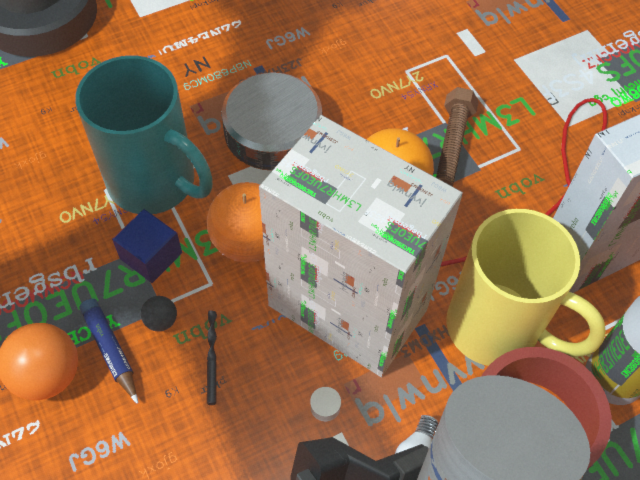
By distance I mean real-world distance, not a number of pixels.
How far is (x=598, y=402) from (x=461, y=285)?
0.394ft

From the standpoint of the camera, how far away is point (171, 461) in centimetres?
58.2

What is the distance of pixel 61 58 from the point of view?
0.766 meters

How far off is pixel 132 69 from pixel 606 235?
1.215 feet

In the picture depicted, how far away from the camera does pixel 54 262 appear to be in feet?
2.163

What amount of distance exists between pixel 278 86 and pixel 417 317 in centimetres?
23.7

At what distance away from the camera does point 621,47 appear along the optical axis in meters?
0.785

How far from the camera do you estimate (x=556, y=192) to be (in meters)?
0.702

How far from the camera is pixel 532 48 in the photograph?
78.3cm

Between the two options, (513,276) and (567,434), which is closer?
(567,434)

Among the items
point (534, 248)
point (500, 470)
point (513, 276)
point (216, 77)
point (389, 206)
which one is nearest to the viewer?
point (500, 470)

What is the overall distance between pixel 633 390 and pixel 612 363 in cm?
3.0

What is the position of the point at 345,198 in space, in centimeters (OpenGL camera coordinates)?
(1.5, 2.5, -49.4)

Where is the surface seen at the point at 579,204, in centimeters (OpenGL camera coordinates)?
(17.8, 2.4, -56.6)

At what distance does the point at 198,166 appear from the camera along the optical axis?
24.11 inches

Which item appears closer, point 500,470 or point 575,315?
point 500,470

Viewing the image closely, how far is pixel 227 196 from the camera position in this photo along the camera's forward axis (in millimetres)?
628
